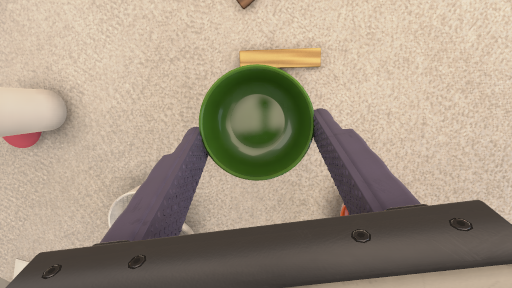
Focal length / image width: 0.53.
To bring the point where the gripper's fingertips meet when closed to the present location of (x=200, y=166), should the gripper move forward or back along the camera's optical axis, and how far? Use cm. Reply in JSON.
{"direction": "back", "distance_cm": 2.2}

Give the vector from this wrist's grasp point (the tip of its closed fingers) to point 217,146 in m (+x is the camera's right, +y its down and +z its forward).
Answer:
(-0.031, 0.010, 0.002)

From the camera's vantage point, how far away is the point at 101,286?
68 millimetres

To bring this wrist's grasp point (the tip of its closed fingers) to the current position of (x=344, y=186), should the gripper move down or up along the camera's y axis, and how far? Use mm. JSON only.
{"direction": "down", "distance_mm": 28}

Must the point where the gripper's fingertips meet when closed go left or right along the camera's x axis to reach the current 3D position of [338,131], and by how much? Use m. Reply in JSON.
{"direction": "right", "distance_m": 0.045}

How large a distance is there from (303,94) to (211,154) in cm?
7.7

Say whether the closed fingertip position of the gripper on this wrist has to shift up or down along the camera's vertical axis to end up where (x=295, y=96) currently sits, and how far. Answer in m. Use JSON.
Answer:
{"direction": "up", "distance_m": 0.027}

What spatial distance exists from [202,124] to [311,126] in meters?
0.077

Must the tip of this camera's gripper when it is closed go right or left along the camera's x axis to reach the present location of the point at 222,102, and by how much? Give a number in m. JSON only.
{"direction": "left", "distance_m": 0.028}

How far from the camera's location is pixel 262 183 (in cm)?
44.6

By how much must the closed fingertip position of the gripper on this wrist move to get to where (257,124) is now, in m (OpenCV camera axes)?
(-0.001, -0.007, 0.014)

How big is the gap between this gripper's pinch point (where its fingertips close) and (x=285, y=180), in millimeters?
249

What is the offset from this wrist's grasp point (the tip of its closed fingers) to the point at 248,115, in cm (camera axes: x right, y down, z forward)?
(-0.8, -1.4, 1.3)

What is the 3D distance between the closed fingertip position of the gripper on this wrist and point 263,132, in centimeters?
1.5

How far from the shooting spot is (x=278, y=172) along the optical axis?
20.0 centimetres

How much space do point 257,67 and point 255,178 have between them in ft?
0.256

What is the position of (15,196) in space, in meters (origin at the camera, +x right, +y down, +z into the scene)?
(-0.408, 0.089, 0.470)

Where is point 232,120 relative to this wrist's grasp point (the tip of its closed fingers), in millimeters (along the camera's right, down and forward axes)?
(-21, -10, 14)

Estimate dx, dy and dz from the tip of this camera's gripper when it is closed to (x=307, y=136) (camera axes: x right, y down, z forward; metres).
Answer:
(0.035, 0.003, -0.010)

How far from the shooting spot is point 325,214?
0.449 metres
